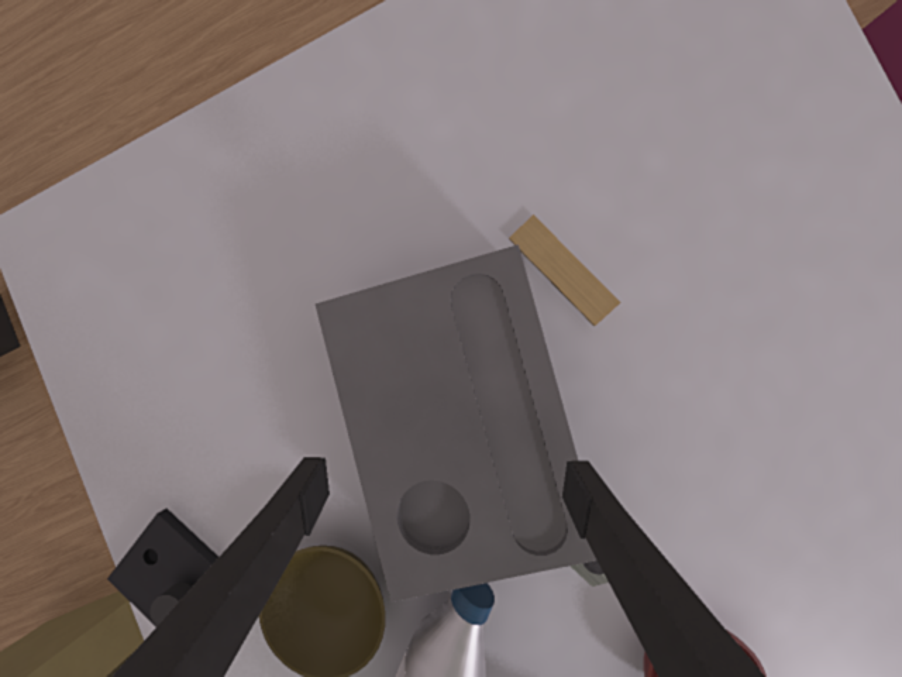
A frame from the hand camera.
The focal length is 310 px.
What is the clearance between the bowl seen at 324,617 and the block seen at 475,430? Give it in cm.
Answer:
~2 centimetres.
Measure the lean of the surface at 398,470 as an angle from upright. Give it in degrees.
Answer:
~90 degrees.
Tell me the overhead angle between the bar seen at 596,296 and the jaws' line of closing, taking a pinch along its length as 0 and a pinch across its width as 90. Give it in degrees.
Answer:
~46 degrees.
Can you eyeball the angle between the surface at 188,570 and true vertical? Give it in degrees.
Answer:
~90 degrees.
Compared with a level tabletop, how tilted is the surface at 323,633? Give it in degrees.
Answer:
~41 degrees.
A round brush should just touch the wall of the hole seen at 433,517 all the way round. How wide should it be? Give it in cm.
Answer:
~5 centimetres.
